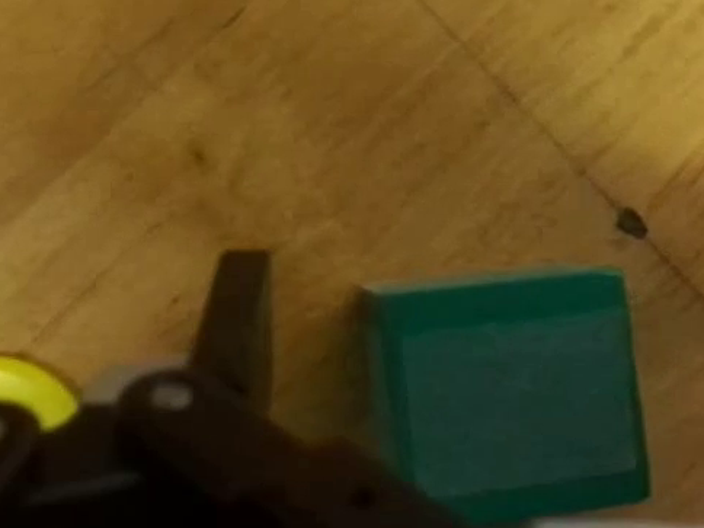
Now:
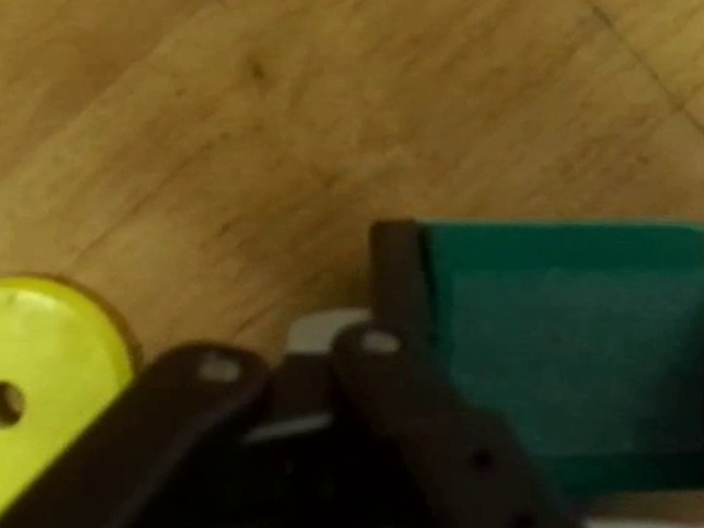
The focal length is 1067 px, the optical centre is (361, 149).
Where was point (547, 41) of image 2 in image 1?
[461, 118]
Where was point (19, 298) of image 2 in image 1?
out of view
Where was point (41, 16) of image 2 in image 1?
out of view
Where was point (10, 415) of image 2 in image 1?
out of view
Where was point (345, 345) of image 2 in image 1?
on the gripper
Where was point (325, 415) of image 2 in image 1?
on the gripper
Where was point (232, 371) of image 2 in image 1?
on the gripper
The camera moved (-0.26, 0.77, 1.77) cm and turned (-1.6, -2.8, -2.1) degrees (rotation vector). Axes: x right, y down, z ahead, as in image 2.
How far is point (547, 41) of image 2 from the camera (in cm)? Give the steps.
Match in image 1: (461, 118)
Lens distortion: small
With the camera's turn undone = (461, 118) rotated by (1.6, 2.8, 2.1) degrees = (516, 93)
Disparity in y = 93 - 41 = 52 px
Pixels from centre = 93 - 149 = -56 px
Depth = (focal length * move down - pixels from centre * move ahead) / disparity = (1067 * 0.77 - (-56) * 1.77) / 52 = (821.59 - (-99.12)) / 52 = 920.71 / 52 = 17.7 cm
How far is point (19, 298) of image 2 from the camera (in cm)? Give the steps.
Match in image 1: out of view, so can't triangulate
Estimated depth ~ 16.1 cm
